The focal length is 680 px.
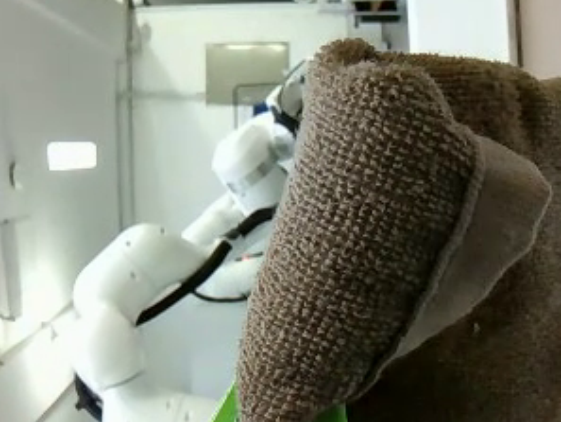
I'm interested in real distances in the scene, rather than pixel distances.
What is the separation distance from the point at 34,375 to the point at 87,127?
1981mm

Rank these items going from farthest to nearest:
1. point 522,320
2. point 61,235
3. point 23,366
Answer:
point 61,235, point 23,366, point 522,320

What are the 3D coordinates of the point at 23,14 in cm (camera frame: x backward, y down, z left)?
(-388.3, -118.9, 155.9)

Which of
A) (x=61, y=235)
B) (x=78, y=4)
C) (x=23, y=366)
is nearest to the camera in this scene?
(x=23, y=366)

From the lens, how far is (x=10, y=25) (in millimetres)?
3696

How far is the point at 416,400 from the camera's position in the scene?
0.156m

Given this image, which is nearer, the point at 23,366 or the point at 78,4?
the point at 23,366

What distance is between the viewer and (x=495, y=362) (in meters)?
0.162

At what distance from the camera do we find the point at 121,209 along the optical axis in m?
5.813

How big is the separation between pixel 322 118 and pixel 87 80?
525.0 cm

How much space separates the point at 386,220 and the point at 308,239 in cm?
1.4

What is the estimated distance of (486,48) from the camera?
0.633 meters

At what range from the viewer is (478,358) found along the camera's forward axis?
0.525ft

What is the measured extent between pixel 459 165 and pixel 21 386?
394.2 centimetres

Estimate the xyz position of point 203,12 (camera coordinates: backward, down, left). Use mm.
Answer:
(-5667, -1679, 652)

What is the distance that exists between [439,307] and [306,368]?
0.097 feet

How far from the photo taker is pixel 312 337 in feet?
0.409

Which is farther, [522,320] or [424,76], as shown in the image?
[522,320]

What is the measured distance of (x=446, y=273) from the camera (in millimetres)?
131

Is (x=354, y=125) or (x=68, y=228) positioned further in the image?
(x=68, y=228)

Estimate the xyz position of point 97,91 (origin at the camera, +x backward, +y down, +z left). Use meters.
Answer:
(-5.314, -0.944, 1.458)

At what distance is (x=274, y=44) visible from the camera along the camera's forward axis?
5.672 m
